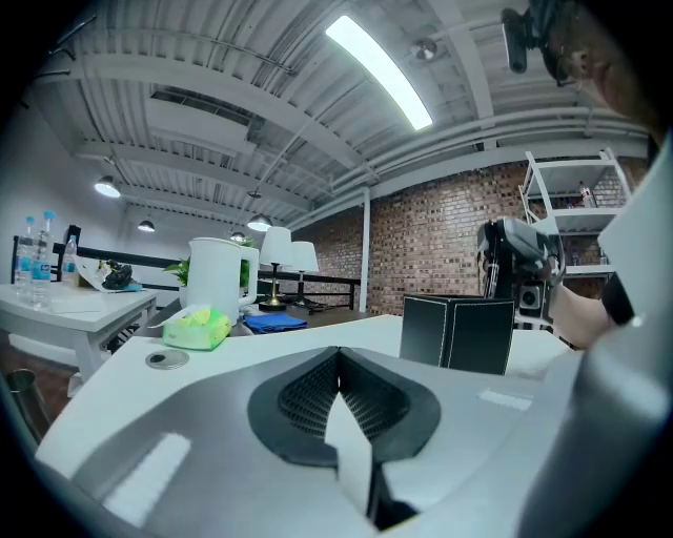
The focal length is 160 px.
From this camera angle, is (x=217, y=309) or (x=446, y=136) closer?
(x=217, y=309)

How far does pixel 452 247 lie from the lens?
1.88m

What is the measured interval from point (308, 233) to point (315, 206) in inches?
32.04

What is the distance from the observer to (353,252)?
3037mm

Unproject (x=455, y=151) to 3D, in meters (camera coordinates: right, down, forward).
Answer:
(1.838, -1.806, 1.777)

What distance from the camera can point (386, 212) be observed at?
103.59 inches

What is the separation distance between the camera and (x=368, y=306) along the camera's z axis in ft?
8.65

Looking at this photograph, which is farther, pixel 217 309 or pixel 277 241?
pixel 277 241

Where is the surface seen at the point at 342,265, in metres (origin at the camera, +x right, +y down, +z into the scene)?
(0.111, -0.062, 3.189)

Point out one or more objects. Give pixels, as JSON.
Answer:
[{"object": "holder", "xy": [457, 331]}]

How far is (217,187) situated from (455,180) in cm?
517.1

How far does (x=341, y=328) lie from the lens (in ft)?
1.56

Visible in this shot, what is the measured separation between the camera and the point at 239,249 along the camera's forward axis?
419mm

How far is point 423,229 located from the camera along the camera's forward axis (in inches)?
86.14

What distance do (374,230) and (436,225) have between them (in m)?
1.04

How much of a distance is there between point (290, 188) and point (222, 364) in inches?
163.68

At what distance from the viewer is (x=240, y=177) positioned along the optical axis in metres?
2.89
